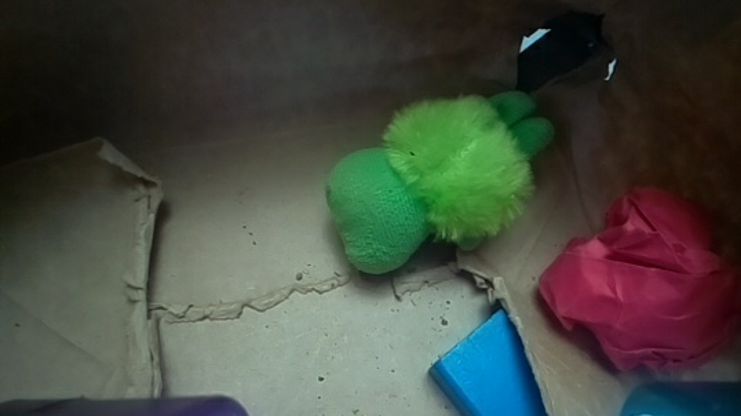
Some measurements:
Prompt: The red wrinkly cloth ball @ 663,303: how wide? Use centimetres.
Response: 4.3 cm

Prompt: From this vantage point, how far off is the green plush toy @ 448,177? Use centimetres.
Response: 12.8 cm

